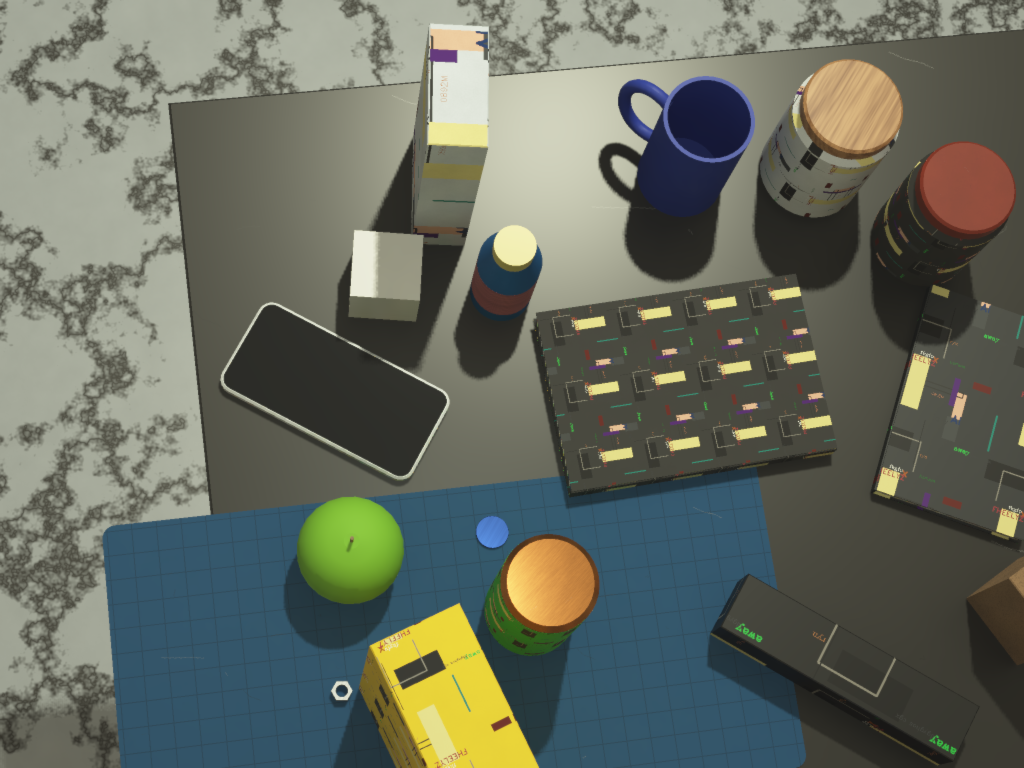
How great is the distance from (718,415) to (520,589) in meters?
0.243

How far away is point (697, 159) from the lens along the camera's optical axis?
52.90 inches

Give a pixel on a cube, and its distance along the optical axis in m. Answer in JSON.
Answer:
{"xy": [386, 275], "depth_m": 1.359}

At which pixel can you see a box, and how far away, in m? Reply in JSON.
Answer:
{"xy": [845, 670], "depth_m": 1.329}

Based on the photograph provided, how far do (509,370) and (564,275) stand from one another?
0.087 m

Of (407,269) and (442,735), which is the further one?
(407,269)

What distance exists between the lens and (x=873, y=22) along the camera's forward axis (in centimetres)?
254.5

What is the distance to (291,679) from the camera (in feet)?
4.340

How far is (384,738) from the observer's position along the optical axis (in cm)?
130.2

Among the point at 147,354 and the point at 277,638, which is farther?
the point at 147,354

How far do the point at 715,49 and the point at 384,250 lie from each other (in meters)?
1.251

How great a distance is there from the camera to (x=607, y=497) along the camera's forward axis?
54.44 inches

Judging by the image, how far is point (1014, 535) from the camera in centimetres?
139.7

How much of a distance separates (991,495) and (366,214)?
1.683 feet

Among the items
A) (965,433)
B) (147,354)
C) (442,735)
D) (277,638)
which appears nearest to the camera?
(442,735)

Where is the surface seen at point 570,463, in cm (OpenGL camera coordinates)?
(4.3, -5.8, -137.0)

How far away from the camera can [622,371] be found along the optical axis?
139.3cm

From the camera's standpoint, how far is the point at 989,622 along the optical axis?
1380 mm

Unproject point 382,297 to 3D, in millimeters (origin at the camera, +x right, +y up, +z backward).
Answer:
(-93, 62, -1354)
